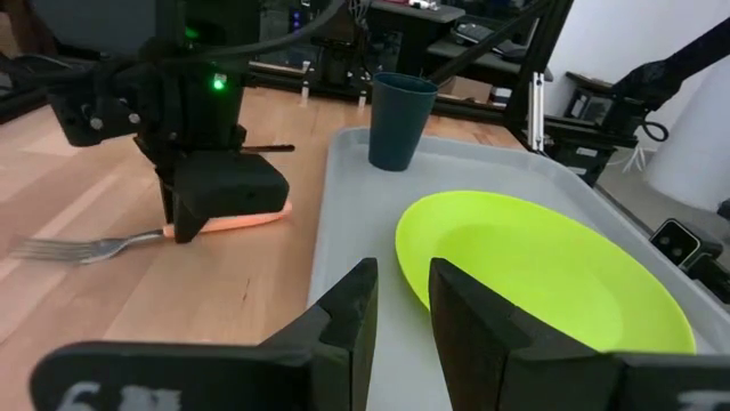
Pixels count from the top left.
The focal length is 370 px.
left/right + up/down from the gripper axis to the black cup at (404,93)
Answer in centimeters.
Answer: 2.9 right, then 3.6 up
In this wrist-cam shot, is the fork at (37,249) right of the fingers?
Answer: no
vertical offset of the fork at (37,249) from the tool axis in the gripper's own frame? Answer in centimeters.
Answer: 6.5 down
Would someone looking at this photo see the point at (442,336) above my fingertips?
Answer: no
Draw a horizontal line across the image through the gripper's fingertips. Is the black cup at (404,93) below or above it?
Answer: above
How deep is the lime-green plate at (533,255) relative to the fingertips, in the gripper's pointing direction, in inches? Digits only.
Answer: 9.5
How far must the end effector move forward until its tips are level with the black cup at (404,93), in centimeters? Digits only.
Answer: 34.0
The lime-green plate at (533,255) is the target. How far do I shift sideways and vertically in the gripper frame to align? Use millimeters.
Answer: 158 right, then 117 down
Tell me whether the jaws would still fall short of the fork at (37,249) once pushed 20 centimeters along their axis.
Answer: no
